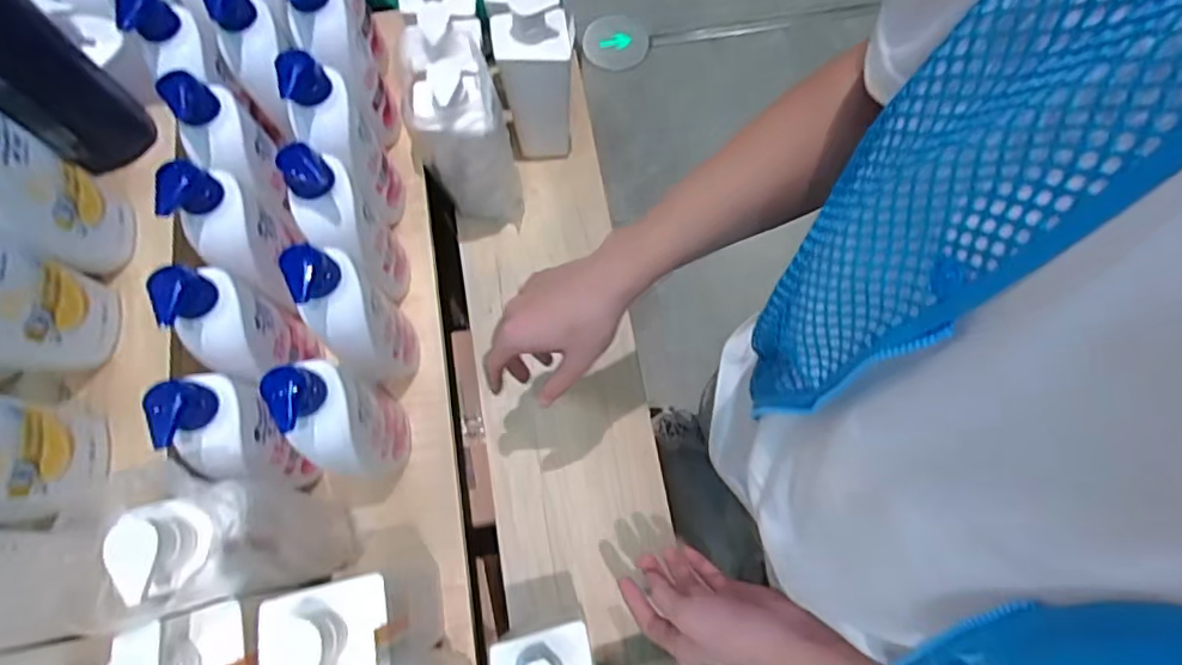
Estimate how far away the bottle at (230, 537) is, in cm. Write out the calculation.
Endpoints: (101, 559), (352, 520)
Physical size ≈ 20.1 cm
Size in pixels = √((352 − 101)² + (559 − 520)²) = 254 px
Focal length ≈ 670 px
Distance from the camera = focal length × physical size / size in pixels = 670 × 20.1 / 254 = 53.0 cm
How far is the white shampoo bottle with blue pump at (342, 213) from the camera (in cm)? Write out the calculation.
Endpoints: (283, 147), (401, 301)
Physical size ≈ 17.7 cm
Size in pixels = √((401 − 283)² + (301 − 147)²) = 194 px
Distance from the camera = focal length × physical size / size in pixels = 670 × 17.7 / 194 = 61.1 cm
